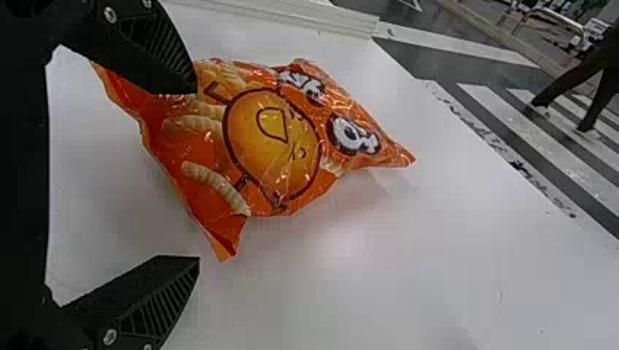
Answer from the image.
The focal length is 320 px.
### Straight-line distance, pixel x=536, y=51 to pixel x=251, y=280 (metres)? No need to be exact.
6.87

### From the camera's point of view, is pixel x=437, y=238 or pixel x=85, y=139 farther away?
pixel x=437, y=238

### Pixel x=536, y=51 — depth (metres)? No need to be exact.
5.43

### How do pixel x=599, y=293 and pixel x=251, y=280 compare, which is closer to the camera?
pixel x=251, y=280

### what's the real distance pixel x=437, y=238 to pixel x=264, y=269
Measure in metres. No need to be exact.
0.17

### Tell me the distance from the viewpoint to pixel x=264, y=269. Measure in metres. No need to be exact.
0.21

### Calculate the distance from pixel x=85, y=139 to pixel x=599, y=293. Measure in metres. No need to be exact.
0.48

